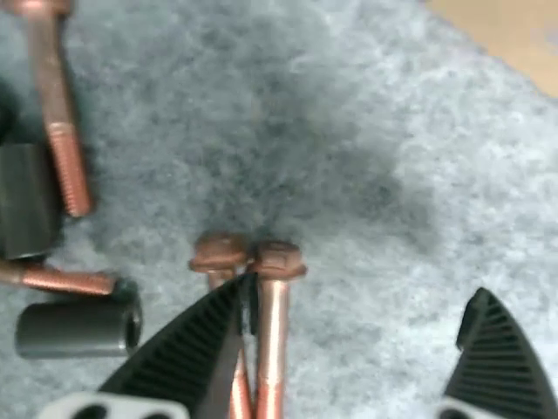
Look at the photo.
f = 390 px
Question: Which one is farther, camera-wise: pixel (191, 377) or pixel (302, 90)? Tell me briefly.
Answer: Of pixel (191, 377) and pixel (302, 90), the one sitting further away is pixel (302, 90).

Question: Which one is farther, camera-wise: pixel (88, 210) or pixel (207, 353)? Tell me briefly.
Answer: Of pixel (88, 210) and pixel (207, 353), the one sitting further away is pixel (88, 210).

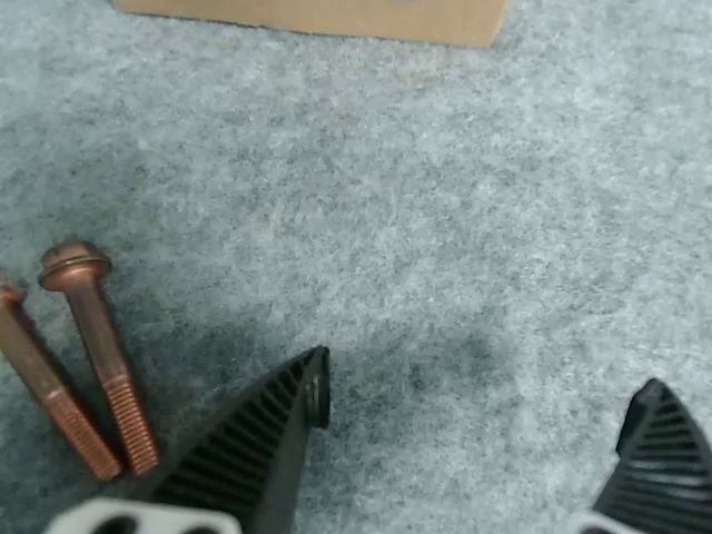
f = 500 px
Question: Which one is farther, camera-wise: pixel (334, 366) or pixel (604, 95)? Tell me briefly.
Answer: Of pixel (334, 366) and pixel (604, 95), the one sitting further away is pixel (604, 95).

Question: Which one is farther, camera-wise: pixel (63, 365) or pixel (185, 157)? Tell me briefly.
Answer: Of pixel (63, 365) and pixel (185, 157), the one sitting further away is pixel (185, 157).

